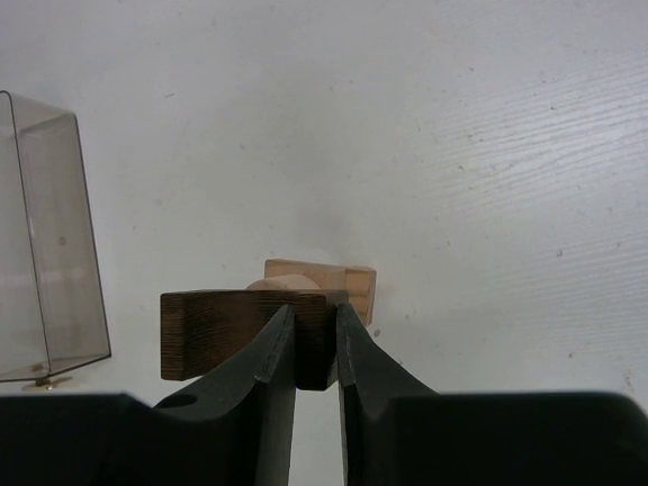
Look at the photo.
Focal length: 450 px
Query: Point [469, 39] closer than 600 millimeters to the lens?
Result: Yep.
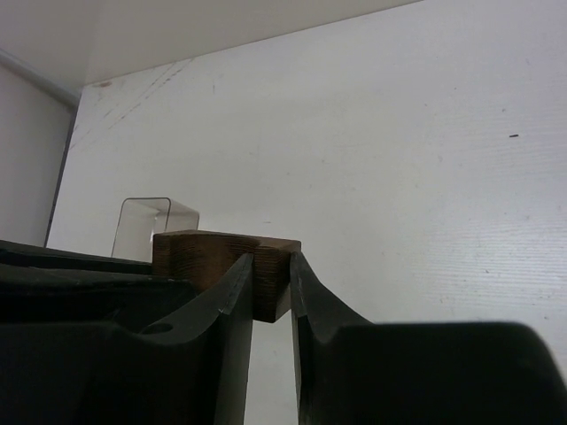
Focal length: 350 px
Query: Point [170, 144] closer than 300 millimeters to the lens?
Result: Nope.
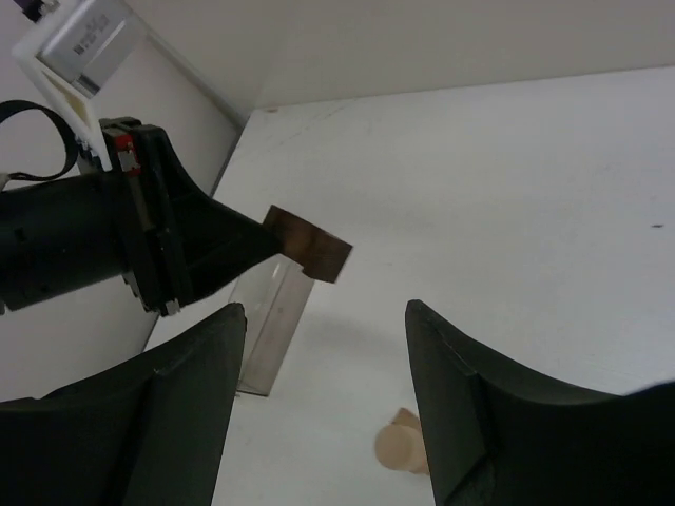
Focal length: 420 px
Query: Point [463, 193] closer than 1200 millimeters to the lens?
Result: Yep.
